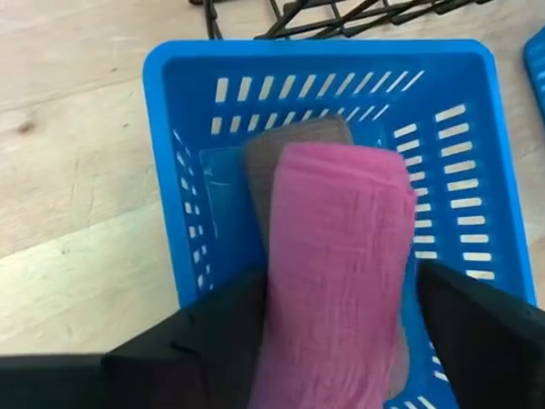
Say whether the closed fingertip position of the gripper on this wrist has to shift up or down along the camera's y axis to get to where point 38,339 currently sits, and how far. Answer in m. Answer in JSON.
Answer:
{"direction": "down", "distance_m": 0.027}

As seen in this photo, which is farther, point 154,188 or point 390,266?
point 154,188

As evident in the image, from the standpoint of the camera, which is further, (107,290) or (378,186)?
(107,290)

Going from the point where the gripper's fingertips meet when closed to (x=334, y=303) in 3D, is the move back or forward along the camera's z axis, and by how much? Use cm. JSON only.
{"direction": "back", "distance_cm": 2.3}

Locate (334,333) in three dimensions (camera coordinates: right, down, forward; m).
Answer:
(0.015, 0.031, 0.086)

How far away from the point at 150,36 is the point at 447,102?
0.117m

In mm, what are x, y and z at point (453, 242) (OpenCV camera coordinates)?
(72, 15, 140)

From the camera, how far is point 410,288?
0.164m

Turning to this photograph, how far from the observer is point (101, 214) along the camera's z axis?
141 millimetres

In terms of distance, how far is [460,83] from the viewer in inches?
4.94

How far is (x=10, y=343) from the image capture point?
13.3 centimetres

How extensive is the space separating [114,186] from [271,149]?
6.1cm

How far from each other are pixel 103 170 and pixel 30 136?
26mm

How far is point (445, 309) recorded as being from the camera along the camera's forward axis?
3.29 inches

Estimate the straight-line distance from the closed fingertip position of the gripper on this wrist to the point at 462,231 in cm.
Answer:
6.0

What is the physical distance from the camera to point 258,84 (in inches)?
4.48

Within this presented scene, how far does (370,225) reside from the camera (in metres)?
0.083

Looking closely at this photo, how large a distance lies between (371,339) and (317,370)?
1.5 cm

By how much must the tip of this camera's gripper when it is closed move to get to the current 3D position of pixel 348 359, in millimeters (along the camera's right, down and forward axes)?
(-3, 17, -21)

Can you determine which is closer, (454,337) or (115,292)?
(454,337)

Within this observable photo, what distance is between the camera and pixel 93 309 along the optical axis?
139mm

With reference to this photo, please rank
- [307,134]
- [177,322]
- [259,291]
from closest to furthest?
1. [177,322]
2. [259,291]
3. [307,134]

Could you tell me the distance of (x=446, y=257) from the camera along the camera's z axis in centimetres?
14.4

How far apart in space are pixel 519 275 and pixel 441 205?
0.039 meters

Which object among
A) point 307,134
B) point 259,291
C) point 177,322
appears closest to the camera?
point 177,322

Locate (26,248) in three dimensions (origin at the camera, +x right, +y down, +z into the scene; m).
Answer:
(-0.085, 0.015, 0.135)

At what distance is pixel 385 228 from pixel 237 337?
0.040 meters
